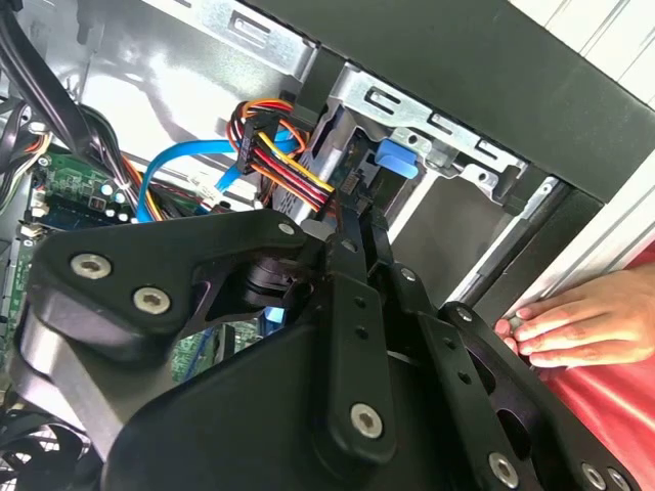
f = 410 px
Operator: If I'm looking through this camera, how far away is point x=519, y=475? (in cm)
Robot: 6.7 centimetres
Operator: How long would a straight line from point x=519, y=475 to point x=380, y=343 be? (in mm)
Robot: 32 millimetres
